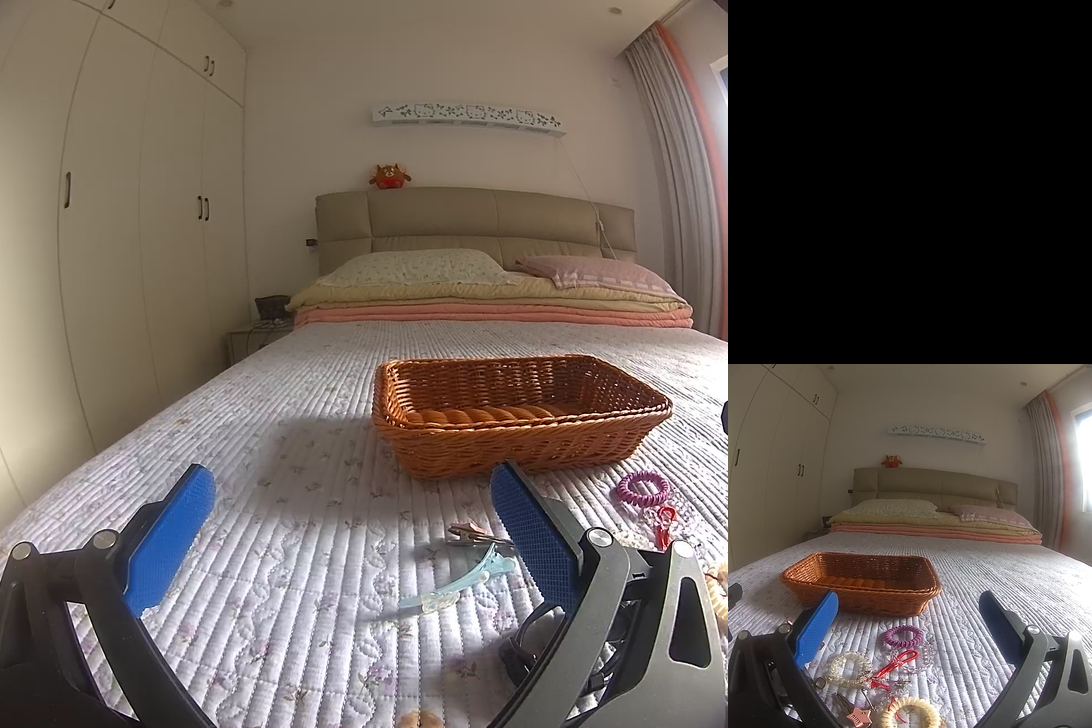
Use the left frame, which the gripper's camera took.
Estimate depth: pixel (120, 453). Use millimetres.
319 mm
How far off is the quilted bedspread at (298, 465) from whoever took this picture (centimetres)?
31.0 cm
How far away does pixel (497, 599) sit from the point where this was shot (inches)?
6.0 in
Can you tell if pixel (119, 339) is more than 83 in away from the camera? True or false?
False
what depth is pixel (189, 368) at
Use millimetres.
1463 mm
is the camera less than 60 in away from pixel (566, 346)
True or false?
True
